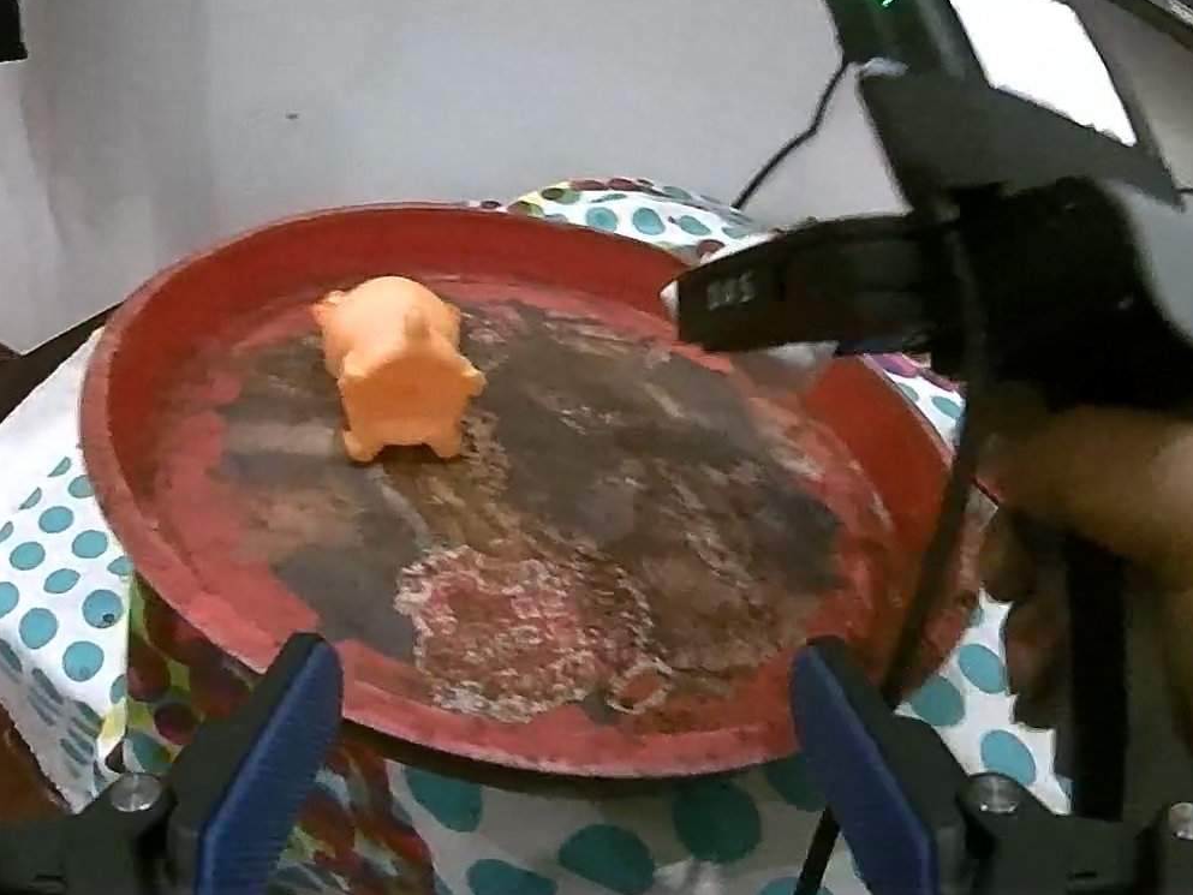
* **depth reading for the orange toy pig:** 0.238m.
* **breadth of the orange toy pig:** 0.044m.
